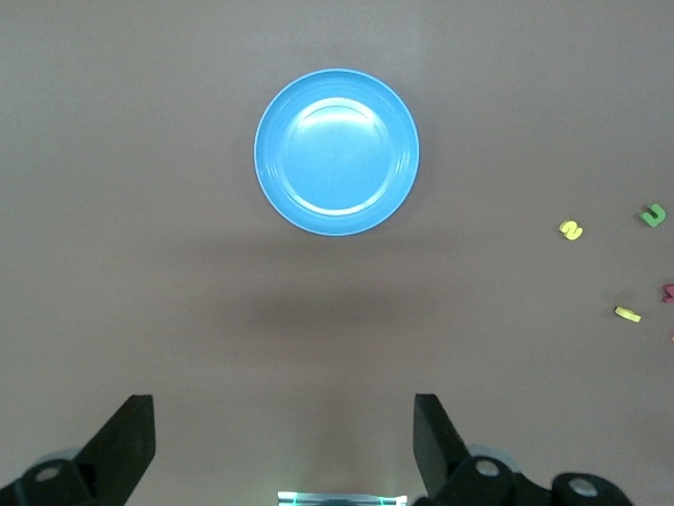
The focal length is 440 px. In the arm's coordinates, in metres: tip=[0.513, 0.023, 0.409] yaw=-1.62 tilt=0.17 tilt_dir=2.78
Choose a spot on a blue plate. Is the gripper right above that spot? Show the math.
Blue plate: pixel (337, 149)
Where the gripper would land: (322, 205)
Offset right in the image ≈ 0.021 m
Offset up in the image ≈ 0.068 m
Image right, in the arm's axes = (cos(yaw), sin(yaw)) = (cos(-1.62), sin(-1.62)) = (-0.049, -0.999)
Image up, in the arm's axes = (-sin(yaw), cos(yaw)) = (0.999, -0.049)
Move = offset right · image right + offset up · image up = 0.021 · (-0.049, -0.999) + 0.068 · (0.999, -0.049) = (0.067, -0.024) m
Goal = tip + move = (0.513, 0.023) + (0.067, -0.024) = (0.580, -0.001) m
Distance to move = √(0.067² + (-0.024)²) = 0.071 m
Lined up (within 0.02 m)? 0.071 ≥ 0.02, so no
